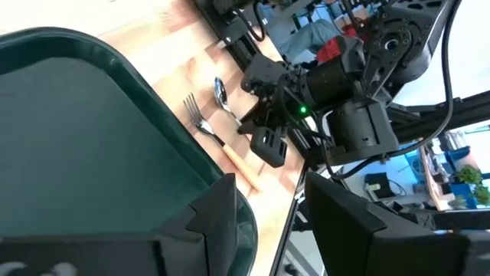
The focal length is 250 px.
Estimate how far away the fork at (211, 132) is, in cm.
39.8
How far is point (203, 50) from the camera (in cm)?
41.8
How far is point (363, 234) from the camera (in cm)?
6.1
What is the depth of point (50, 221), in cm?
20.7
